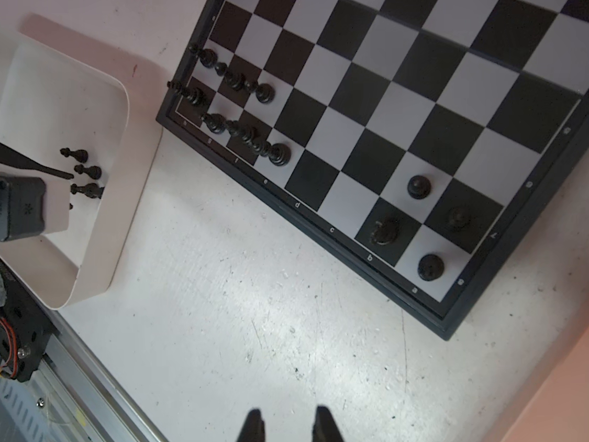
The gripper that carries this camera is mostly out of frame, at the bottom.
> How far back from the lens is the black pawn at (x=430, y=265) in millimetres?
~184 mm
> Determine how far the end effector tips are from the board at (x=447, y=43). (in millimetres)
~191 mm
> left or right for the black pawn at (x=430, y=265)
right
